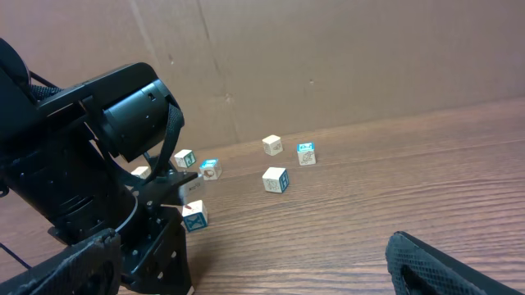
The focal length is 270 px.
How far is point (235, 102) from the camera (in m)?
0.616
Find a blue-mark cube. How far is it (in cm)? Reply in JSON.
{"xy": [194, 210], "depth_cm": 39.5}
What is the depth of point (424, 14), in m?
0.491
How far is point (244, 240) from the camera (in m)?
0.359
